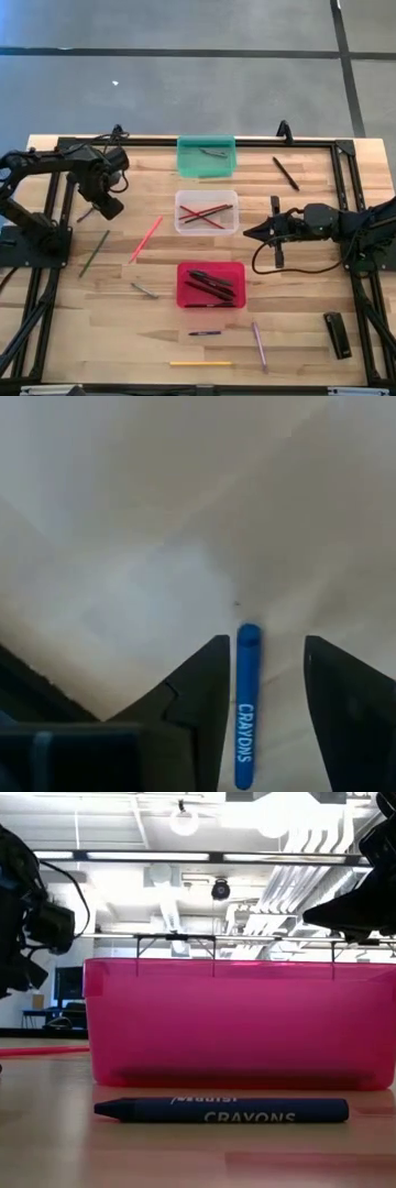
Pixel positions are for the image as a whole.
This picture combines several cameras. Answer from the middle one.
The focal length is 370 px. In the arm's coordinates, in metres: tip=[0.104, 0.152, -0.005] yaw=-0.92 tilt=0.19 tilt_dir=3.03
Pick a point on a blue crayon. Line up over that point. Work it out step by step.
Blue crayon: pixel (245, 707)
Spot straight below the gripper: (275, 633)
Error right in the picture ≈ -0.009 m
Error up in the picture ≈ -0.031 m
Picture right, in the arm's axes = (cos(yaw), sin(yaw)) = (cos(-0.92), sin(-0.92)) = (0.606, -0.796)
Picture up, in the arm's axes = (-sin(yaw), cos(yaw)) = (0.796, 0.606)
Move = error right × picture right + error up × picture up = -0.009 × (0.606, -0.796) + (-0.031) × (0.796, 0.606) = (-0.030, -0.012) m
Target = tip + move = (0.104, 0.152) + (-0.030, -0.012) = (0.074, 0.140) m
Distance to move = √((-0.030)² + (-0.012)²) = 0.032 m
Lined up before the move (within 0.02 m)? 0.032 ≥ 0.02, so no
